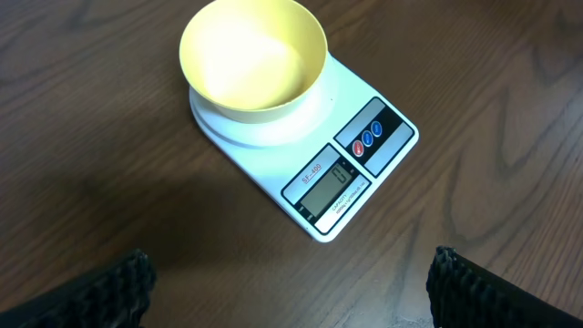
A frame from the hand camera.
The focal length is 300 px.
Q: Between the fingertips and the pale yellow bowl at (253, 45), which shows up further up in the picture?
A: the pale yellow bowl at (253, 45)
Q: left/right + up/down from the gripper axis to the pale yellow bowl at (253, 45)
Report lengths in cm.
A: left 3.9 cm, up 5.0 cm
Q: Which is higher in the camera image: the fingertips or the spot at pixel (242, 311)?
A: the fingertips
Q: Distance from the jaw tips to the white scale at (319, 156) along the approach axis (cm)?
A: 17.9 cm
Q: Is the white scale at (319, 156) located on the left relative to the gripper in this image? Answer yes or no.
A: no
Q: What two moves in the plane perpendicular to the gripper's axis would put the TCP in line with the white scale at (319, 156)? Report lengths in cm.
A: right 2.4 cm, down 4.2 cm
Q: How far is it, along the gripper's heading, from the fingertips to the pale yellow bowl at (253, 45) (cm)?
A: 23.9 cm
